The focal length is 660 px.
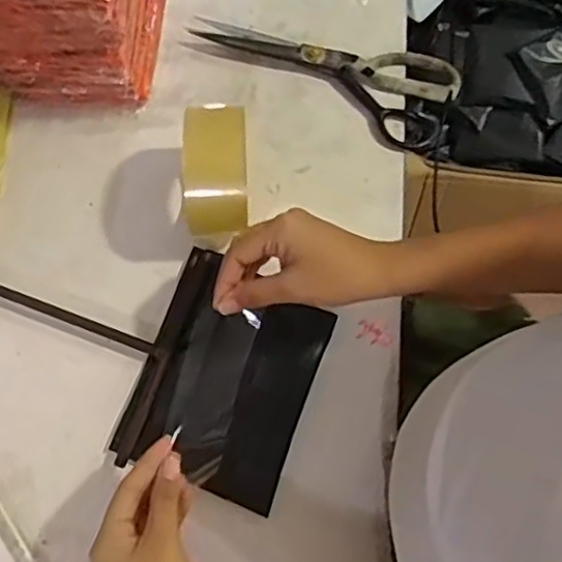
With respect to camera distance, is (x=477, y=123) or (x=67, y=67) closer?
(x=67, y=67)

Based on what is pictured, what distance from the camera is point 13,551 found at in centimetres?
49.9

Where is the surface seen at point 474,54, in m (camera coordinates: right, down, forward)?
(0.303, -0.357, 1.053)

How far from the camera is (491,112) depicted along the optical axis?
1046 millimetres

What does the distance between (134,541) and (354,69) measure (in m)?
0.436

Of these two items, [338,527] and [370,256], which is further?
[338,527]

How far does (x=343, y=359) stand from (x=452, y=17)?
2.425 feet

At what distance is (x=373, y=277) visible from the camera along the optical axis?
44.1 cm

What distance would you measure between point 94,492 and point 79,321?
133 mm

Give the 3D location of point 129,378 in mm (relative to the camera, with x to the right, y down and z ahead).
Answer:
(-123, 79, 536)

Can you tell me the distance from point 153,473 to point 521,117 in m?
0.839

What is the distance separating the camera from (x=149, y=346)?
1.754 ft

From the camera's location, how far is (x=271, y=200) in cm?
58.8

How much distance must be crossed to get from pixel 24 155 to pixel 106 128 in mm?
79

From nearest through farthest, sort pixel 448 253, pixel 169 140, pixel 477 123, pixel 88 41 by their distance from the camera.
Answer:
pixel 448 253 < pixel 88 41 < pixel 169 140 < pixel 477 123

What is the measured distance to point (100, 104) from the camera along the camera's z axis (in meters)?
0.593

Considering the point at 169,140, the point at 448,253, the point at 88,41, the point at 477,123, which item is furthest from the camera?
the point at 477,123

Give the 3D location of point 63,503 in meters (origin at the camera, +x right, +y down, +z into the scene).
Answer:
(-0.167, 0.170, 0.508)

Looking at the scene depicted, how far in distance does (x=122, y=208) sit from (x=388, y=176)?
239mm

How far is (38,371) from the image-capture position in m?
0.538

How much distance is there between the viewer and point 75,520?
1.650 feet

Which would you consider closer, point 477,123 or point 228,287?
point 228,287

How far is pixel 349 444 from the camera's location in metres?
0.541
